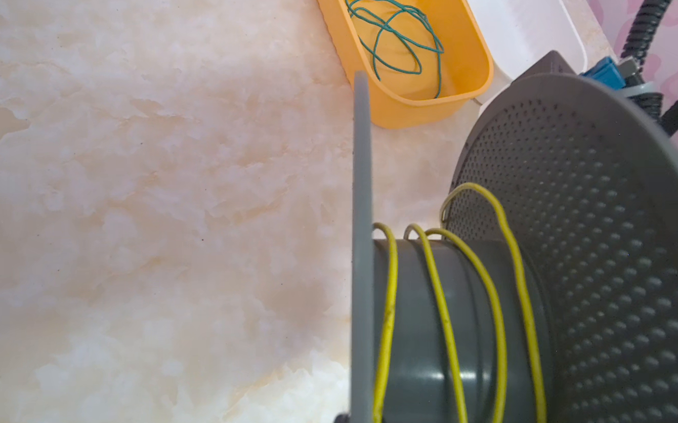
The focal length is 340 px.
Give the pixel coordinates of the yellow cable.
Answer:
[532, 324]

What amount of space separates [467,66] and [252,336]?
380mm

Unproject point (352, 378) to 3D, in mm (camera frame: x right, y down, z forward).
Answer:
(2, 29, 62)

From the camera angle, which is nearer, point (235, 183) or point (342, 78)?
point (235, 183)

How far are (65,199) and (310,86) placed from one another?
0.837 ft

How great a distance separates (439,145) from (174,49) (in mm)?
309

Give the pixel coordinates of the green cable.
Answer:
[394,29]

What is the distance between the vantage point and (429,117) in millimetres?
399

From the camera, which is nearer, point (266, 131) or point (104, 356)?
point (104, 356)

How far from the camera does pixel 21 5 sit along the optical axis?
0.356 m

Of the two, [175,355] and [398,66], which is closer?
[175,355]

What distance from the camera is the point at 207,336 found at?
0.970 feet

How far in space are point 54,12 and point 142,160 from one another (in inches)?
6.56

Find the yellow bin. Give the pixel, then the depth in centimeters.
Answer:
[415, 111], 37.0 centimeters

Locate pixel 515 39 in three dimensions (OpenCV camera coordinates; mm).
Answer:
(270, -244, 529)

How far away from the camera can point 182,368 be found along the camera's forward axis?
11.15 inches

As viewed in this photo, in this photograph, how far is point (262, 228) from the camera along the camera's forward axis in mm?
339

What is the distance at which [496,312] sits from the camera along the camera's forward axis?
4.34 inches

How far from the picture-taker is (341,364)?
313mm

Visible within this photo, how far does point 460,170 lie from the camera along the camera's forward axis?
17.4 centimetres
